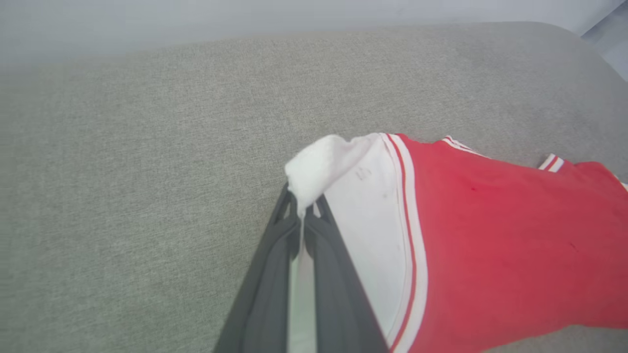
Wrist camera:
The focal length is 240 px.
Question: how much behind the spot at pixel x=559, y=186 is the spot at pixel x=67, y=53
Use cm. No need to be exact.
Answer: 19cm

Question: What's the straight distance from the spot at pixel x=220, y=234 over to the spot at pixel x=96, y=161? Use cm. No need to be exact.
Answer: 12cm

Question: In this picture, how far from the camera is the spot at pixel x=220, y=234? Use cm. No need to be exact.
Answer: 18cm

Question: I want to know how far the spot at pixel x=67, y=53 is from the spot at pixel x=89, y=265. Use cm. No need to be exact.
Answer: 46cm

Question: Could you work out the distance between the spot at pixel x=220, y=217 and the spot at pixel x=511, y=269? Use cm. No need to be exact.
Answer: 23cm

